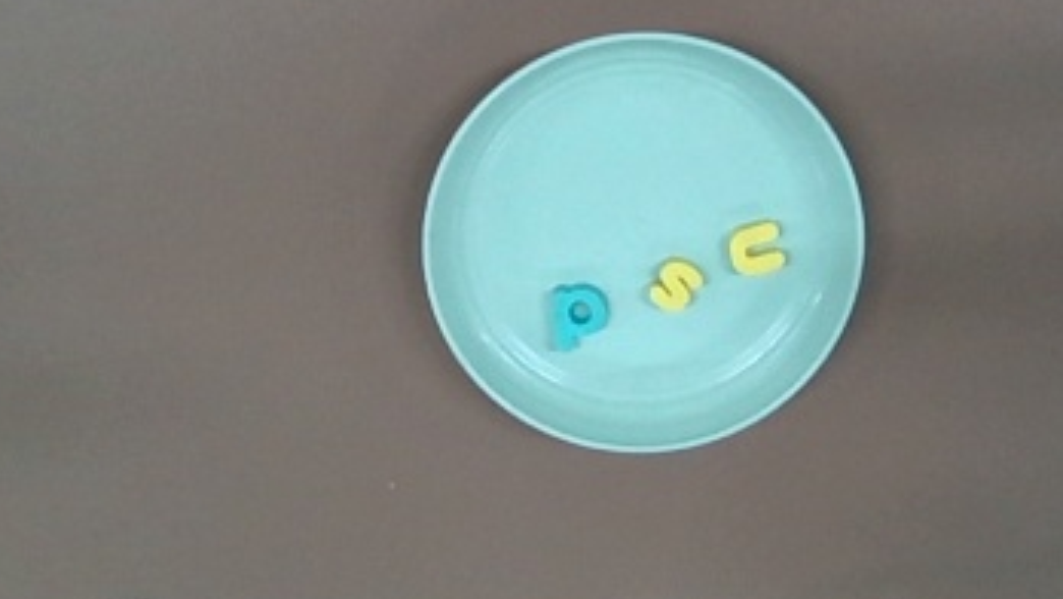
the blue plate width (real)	7.8 in.
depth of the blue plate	21.3 in.
